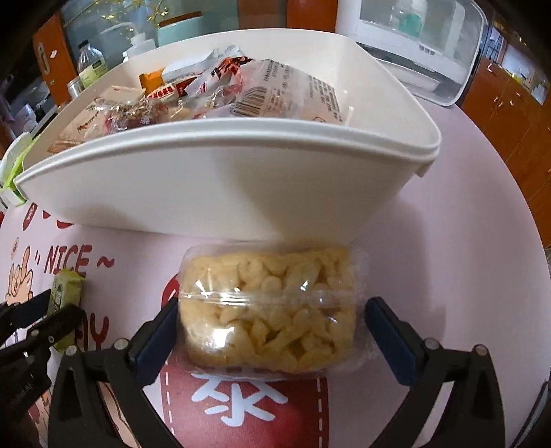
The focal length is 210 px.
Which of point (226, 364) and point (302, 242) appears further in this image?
point (302, 242)

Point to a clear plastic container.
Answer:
[419, 45]

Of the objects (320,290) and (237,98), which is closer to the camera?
(320,290)

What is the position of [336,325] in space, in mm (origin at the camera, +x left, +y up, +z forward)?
(-27, -38, 84)

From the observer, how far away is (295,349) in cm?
7.9

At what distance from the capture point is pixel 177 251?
4.98 inches

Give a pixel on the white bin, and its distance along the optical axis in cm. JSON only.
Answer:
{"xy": [206, 179], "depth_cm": 6.9}

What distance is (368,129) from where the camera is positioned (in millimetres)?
113

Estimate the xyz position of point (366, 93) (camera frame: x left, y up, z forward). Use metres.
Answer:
(-0.063, 0.100, 0.112)

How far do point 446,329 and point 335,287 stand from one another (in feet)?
0.330

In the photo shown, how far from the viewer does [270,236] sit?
0.110m

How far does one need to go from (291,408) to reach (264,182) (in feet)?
0.369

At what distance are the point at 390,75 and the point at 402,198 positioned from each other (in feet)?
0.324

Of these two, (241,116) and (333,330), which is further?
(241,116)

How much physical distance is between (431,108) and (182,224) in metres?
0.422

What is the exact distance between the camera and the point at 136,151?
0.180 ft

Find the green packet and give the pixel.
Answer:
(65, 293)

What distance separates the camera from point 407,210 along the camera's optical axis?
14.2cm

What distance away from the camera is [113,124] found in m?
0.116

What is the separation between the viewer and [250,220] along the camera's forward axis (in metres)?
0.096
